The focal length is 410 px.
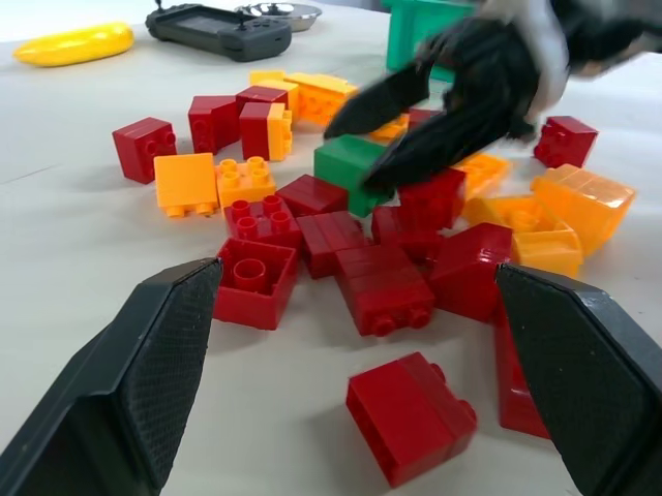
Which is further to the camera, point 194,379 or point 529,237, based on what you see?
point 529,237

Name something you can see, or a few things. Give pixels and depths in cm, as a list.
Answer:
- red brick (411, 414): 13.4 cm

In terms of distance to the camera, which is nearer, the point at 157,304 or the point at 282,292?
the point at 157,304

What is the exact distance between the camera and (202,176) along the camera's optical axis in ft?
0.804

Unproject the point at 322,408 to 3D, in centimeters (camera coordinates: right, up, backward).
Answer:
(-0.3, -6.0, -15.3)

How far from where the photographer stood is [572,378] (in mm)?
72

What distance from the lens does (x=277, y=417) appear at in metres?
0.148

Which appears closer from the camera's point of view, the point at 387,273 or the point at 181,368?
the point at 181,368

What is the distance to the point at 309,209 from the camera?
0.761 ft

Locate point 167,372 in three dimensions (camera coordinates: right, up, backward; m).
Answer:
(-0.028, -0.021, -0.069)

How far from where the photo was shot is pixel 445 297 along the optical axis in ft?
0.627

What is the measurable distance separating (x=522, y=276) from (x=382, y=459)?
0.261ft

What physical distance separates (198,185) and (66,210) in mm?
85

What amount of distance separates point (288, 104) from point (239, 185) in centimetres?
13.3

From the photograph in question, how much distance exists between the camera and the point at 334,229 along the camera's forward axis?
0.710ft

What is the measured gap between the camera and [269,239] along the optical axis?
0.206 meters

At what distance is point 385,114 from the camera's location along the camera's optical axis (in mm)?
263

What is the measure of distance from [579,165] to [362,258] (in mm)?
217
